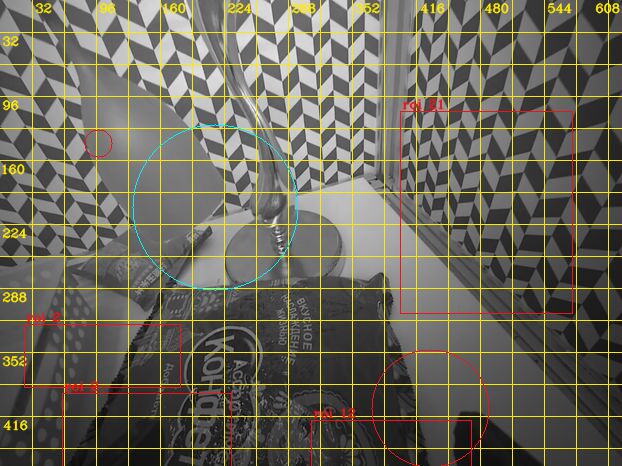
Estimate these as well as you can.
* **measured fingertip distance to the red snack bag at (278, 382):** 128 mm
